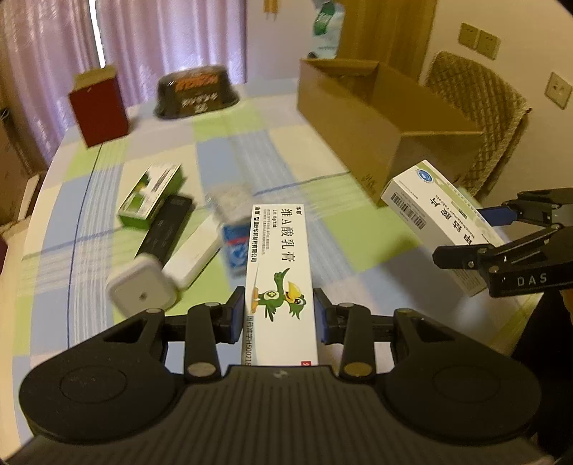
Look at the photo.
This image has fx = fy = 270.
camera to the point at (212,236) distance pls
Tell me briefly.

Depth: 31.4 centimetres.

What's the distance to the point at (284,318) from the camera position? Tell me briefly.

About 13.0 centimetres.

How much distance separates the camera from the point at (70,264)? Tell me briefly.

Its depth is about 28.6 centimetres.

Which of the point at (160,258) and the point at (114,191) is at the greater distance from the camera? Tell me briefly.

The point at (114,191) is the more distant one.

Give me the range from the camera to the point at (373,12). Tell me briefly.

60.4 centimetres.

